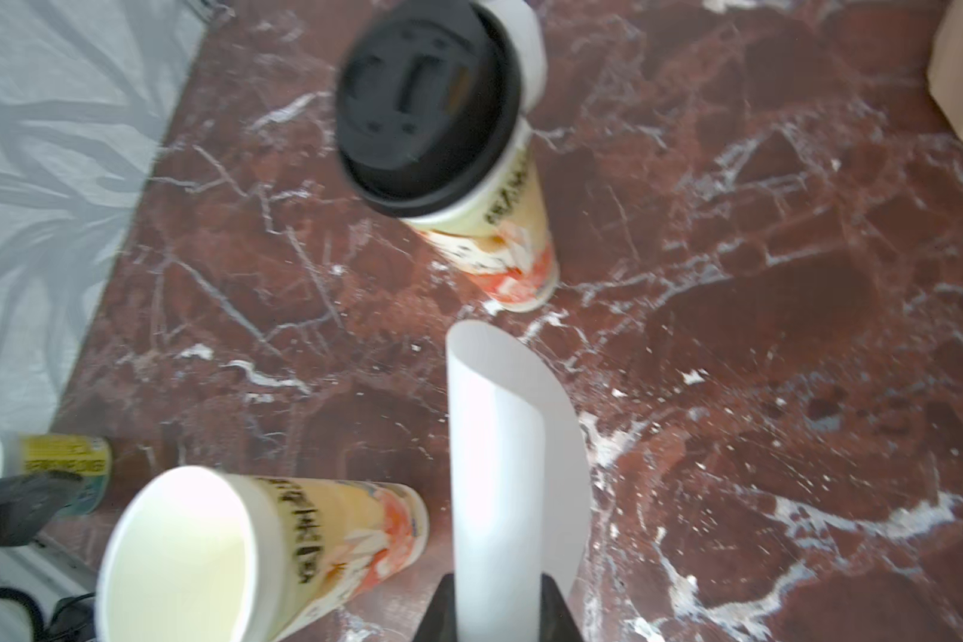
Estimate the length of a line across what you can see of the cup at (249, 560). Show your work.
Actual span ≈ 8.4 cm
Edges: (189, 466), (294, 631)
Apparent span = √((294 - 189)² + (631 - 466)²) = 196 px
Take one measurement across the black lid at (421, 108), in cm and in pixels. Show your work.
Actual span ≈ 7.9 cm
Edges: (336, 108), (517, 108)
Apparent span = 517 - 336 = 181 px
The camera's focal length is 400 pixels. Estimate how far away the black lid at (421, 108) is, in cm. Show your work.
Depth = focal length × actual span / apparent span = 400 × 7.9 / 181 = 17.5 cm
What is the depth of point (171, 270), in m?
0.49
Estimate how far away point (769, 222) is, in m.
0.28
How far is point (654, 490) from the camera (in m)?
0.27
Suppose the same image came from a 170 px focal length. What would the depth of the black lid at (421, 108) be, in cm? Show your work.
Depth = focal length × actual span / apparent span = 170 × 7.9 / 181 = 7.4 cm
